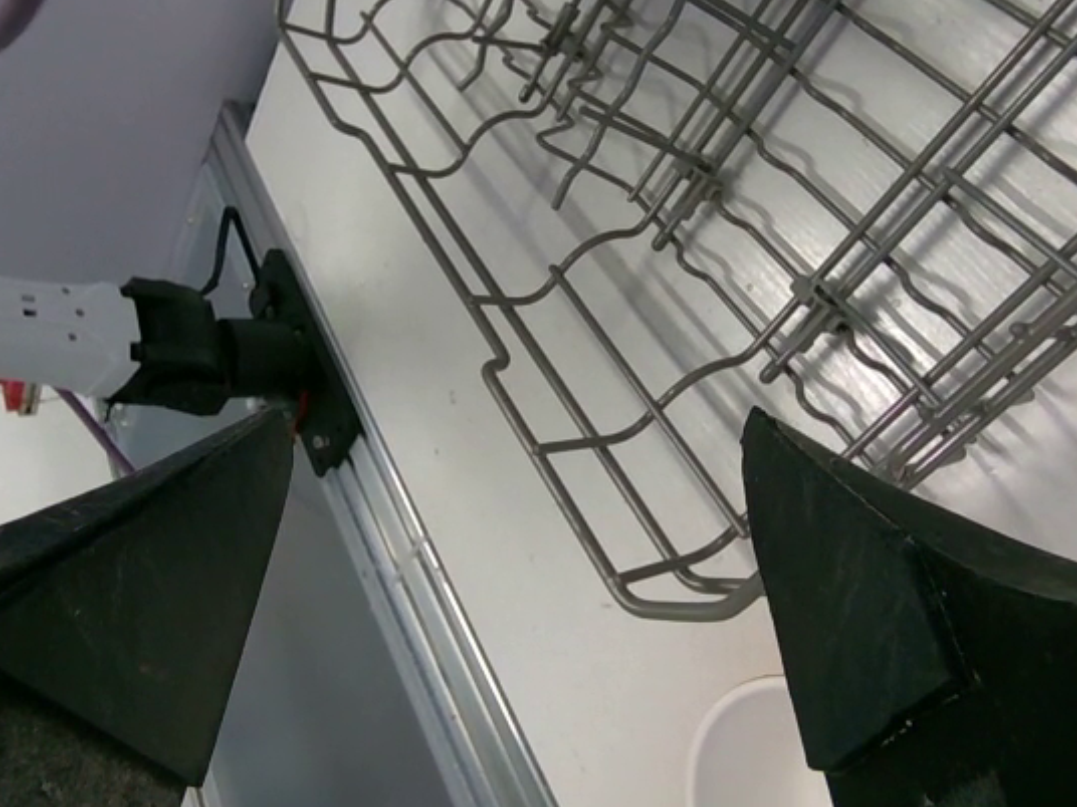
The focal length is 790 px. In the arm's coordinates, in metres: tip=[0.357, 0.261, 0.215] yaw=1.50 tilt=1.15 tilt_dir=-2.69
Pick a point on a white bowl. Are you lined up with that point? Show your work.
White bowl: pixel (750, 773)
Spot straight below the gripper: (934, 400)
Offset right in the image ≈ -0.057 m
Offset up in the image ≈ -0.142 m
Image right, in the arm's axes = (cos(yaw), sin(yaw)) = (cos(1.50), sin(1.50)) = (0.071, 0.997)
Image up, in the arm's axes = (-sin(yaw), cos(yaw)) = (-0.997, 0.071)
Move = offset right × image right + offset up × image up = -0.057 × (0.071, 0.997) + (-0.142) × (-0.997, 0.071) = (0.138, -0.067) m
Target = tip + move = (0.357, 0.261) + (0.138, -0.067) = (0.495, 0.194) m
Length of the move = √(0.138² + (-0.067)²) = 0.153 m
Lined up (within 0.02 m)? 0.153 ≥ 0.02, so no
